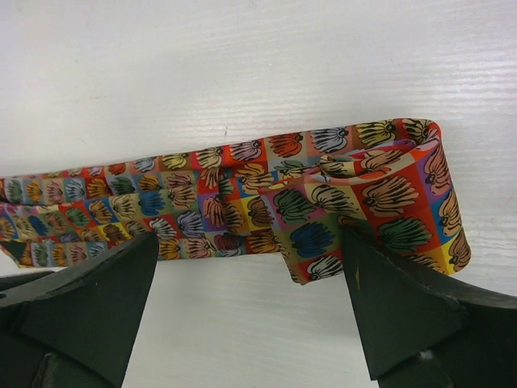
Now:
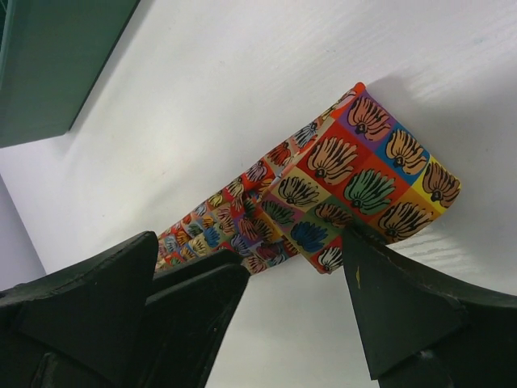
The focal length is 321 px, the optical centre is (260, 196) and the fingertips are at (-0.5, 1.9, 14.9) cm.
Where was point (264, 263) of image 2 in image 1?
[211, 251]
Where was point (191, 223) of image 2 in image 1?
[121, 175]
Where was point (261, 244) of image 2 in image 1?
[224, 233]
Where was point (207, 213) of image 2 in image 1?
[152, 172]
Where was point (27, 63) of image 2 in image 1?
out of view
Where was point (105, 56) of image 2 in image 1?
out of view
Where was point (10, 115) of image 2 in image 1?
out of view
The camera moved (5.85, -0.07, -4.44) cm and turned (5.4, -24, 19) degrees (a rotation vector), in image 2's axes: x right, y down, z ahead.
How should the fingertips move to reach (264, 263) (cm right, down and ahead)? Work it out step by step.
Same point in image 1: (211, 251)
Lens distortion: small
Corrected for the turn = (211, 251) rotated by (-5.4, 24, -19) degrees = (374, 276)
Parallax in x = 374 − 264 = 110 px
Pixels from centre = 374 − 260 = 114 px
Depth = (focal length × move right − pixels from centre × move ahead) / parallax = (321 × 5.85 − 114 × (-4.44)) / 110 = (1877.85 − (-506.16)) / 110 = 2384.01 / 110 = 21.7 cm
Right of the camera = (x − centre x) × depth / focal length = (264 − 260) × 21.7 / 321 = 0.3 cm
Down from the camera = (y − centre y) × depth / focal length = (263 − 196) × 21.7 / 321 = 4.5 cm
From the fingertips = (right, down, depth) − fingertips = (0.3, 4.5, 21.7) − (-0.5, 1.9, 14.9) = (0.8, 2.6, 6.8) cm
Between the fingers? no
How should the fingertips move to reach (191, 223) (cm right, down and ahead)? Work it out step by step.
Same point in image 1: (121, 175)
Lens distortion: small
Corrected for the turn = (121, 175) rotated by (-5.4, 24, -19) degrees = (266, 227)
Parallax in x = 266 − 191 = 75 px
Pixels from centre = 266 − 260 = 6 px
Depth = (focal length × move right − pixels from centre × move ahead) / parallax = (321 × 5.85 − 6 × (-4.44)) / 75 = (1877.85 − (-26.64)) / 75 = 1904.49 / 75 = 25.4 cm
Right of the camera = (x − centre x) × depth / focal length = (191 − 260) × 25.4 / 321 = -5.5 cm
Down from the camera = (y − centre y) × depth / focal length = (223 − 196) × 25.4 / 321 = 2.1 cm
From the fingertips = (right, down, depth) − fingertips = (-5.5, 2.1, 25.4) − (-0.5, 1.9, 14.9) = (-5.0, 0.2, 10.5) cm
Between the fingers? no
